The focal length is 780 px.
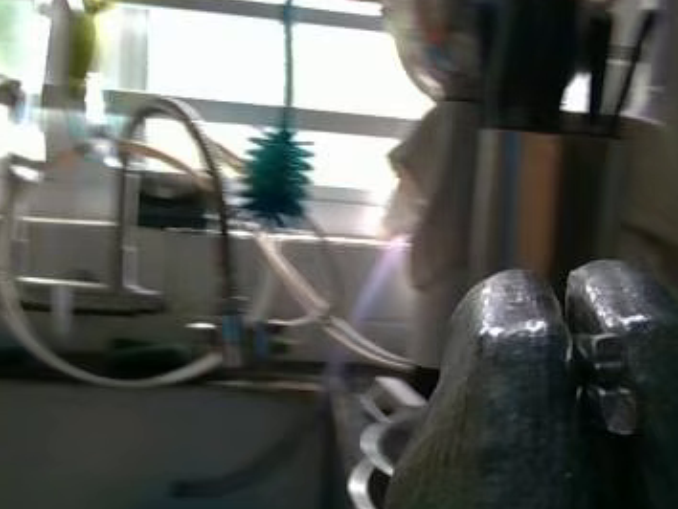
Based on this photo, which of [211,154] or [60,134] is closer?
[211,154]

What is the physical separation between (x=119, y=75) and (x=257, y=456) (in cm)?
37.8

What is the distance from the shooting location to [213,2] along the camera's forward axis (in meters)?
0.759

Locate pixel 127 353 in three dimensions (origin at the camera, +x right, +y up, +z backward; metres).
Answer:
(-0.189, -0.090, -0.722)

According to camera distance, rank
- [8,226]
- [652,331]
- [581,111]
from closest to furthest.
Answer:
1. [652,331]
2. [581,111]
3. [8,226]

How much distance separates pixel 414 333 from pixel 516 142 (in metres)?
0.203

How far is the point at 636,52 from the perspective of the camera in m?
0.554

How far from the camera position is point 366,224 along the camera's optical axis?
78.4cm

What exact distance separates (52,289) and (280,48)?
30.8 cm

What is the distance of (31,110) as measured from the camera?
28.41 inches

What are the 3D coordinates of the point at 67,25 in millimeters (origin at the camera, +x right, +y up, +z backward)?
(-239, 204, -725)

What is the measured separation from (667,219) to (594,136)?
159 mm

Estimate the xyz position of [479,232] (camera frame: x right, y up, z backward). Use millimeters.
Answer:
(107, 17, -573)

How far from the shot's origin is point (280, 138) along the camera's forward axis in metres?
0.625

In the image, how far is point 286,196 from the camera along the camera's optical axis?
1.991 feet

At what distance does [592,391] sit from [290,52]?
2.369 ft

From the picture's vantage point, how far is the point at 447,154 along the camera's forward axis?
64.3 centimetres

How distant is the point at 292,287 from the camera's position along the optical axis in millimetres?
712

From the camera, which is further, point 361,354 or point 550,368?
point 361,354

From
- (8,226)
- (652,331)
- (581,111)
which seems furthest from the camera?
(8,226)

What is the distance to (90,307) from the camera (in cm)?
72.7

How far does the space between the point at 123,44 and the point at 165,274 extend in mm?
218
